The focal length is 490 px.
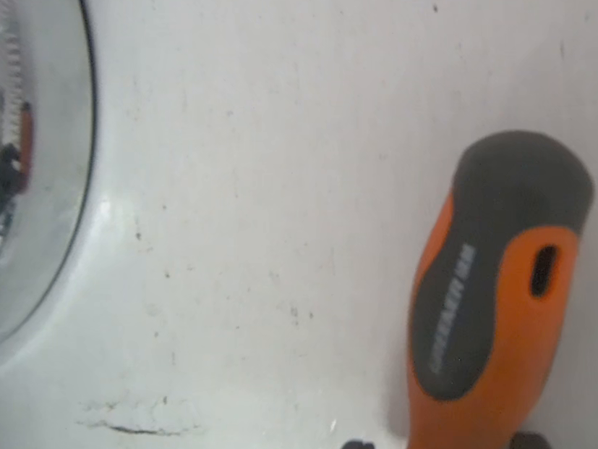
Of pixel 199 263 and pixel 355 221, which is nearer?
pixel 355 221

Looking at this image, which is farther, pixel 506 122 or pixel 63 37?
pixel 63 37

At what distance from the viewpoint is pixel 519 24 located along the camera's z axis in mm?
84

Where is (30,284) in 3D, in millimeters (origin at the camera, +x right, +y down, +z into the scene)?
(-65, 13, 144)

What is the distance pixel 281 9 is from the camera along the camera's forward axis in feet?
0.36

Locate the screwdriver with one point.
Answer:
(494, 294)

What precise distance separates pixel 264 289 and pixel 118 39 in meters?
0.07

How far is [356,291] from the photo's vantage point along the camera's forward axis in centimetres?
10.9

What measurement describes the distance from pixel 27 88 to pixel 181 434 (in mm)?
86

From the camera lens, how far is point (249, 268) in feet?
0.40

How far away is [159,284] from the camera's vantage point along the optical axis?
0.448 ft

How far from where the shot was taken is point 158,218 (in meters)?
0.13

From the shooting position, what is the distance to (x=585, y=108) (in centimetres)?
8.0

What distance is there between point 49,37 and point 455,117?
94 mm

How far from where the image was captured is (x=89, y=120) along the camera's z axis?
132mm

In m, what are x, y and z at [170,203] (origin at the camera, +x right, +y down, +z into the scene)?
(-0.030, -0.005, 0.131)

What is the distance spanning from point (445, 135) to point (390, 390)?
53mm

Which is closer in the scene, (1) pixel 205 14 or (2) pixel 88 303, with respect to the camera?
(1) pixel 205 14
